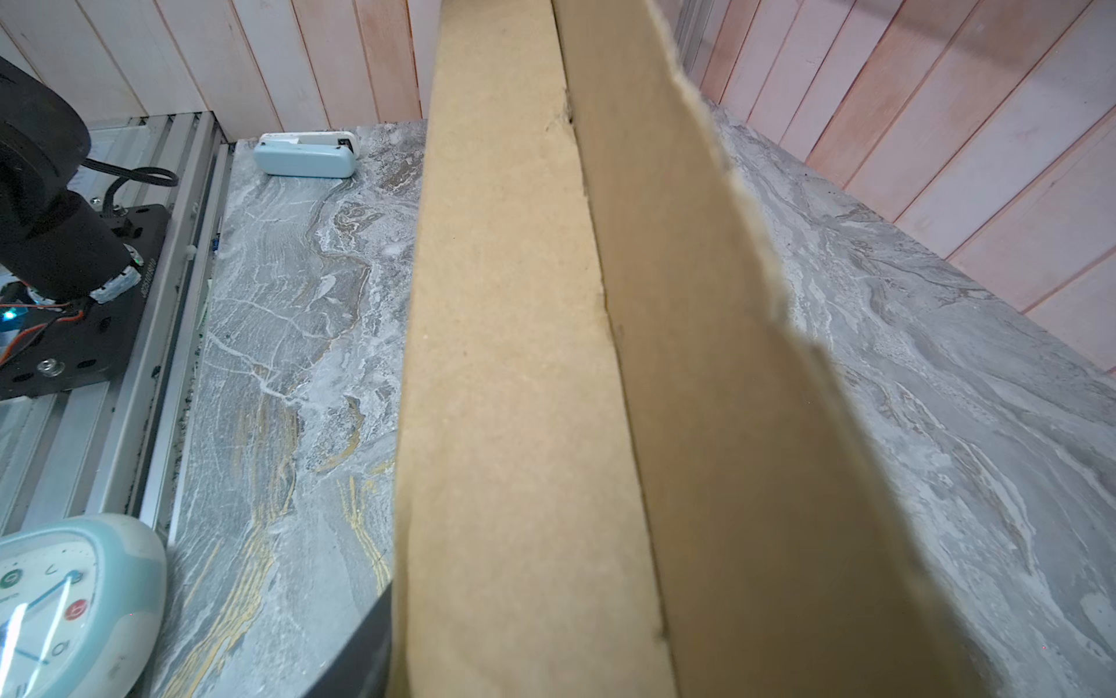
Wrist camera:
How wide is the small light blue case, for grasping purposes in centimeters?
5

Say the depth of the small light blue case. Give it in centimeters.
43

